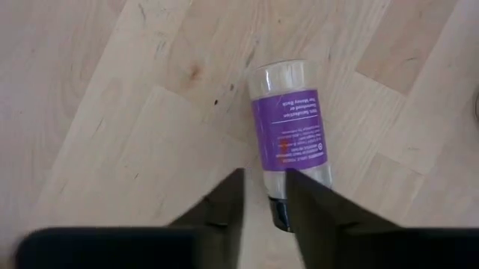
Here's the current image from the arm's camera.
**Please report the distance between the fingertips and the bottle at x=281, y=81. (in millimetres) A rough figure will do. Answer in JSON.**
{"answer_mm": 66}

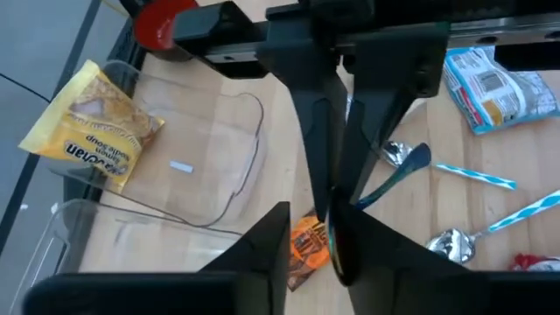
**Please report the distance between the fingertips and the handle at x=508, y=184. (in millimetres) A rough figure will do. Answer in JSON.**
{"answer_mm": 388}

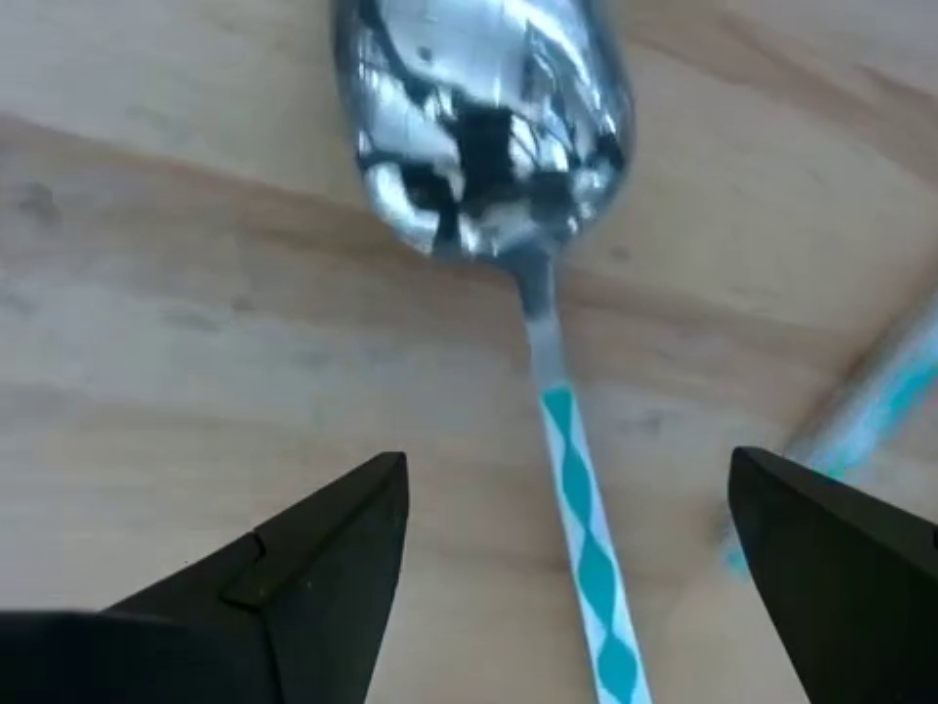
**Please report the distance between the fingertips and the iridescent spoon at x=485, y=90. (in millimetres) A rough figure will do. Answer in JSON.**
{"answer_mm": 63}

